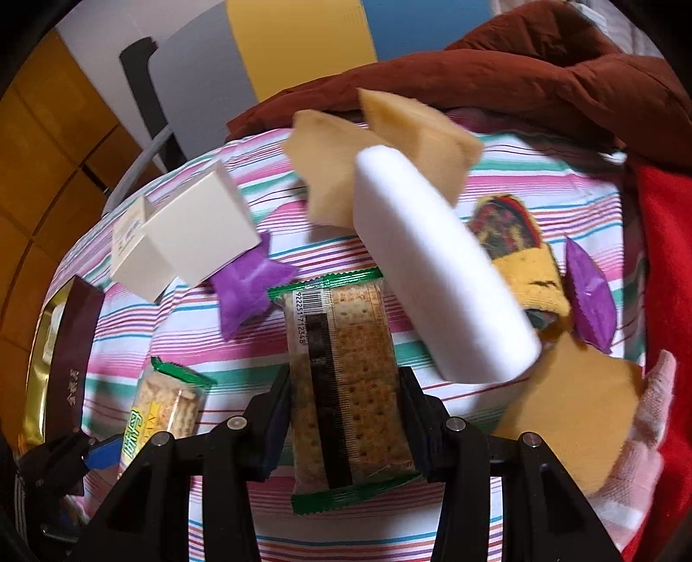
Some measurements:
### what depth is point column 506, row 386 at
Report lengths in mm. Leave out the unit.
120

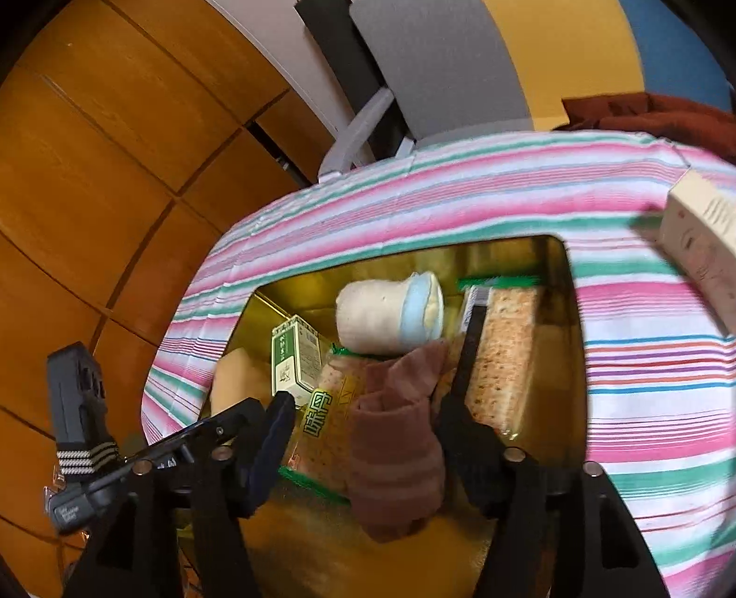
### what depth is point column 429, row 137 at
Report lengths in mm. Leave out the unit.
781

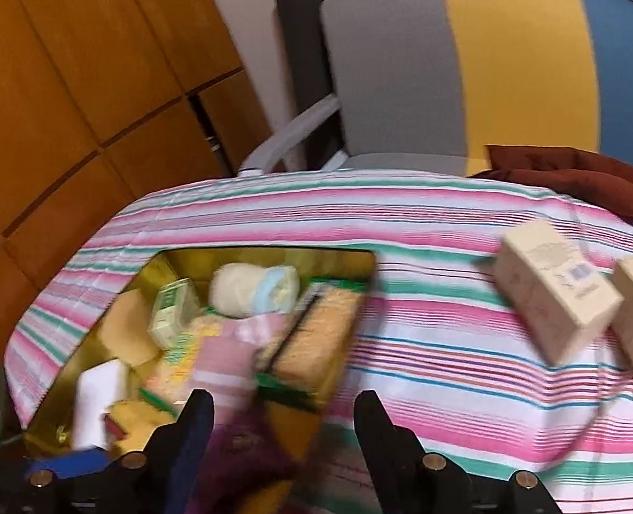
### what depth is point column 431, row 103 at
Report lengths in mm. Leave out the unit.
788

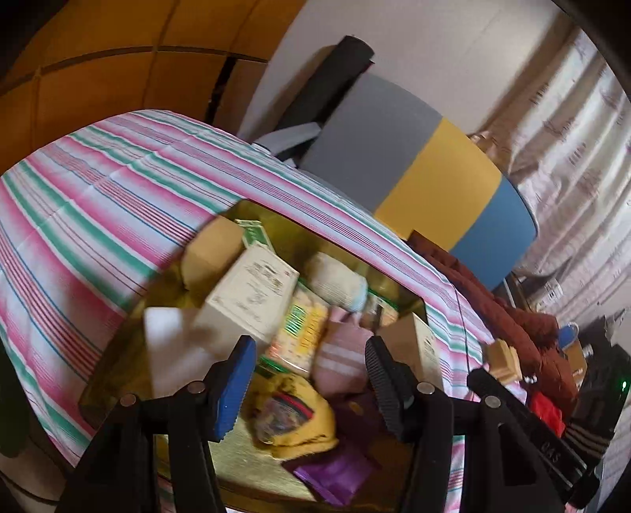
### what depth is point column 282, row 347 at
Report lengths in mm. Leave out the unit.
206

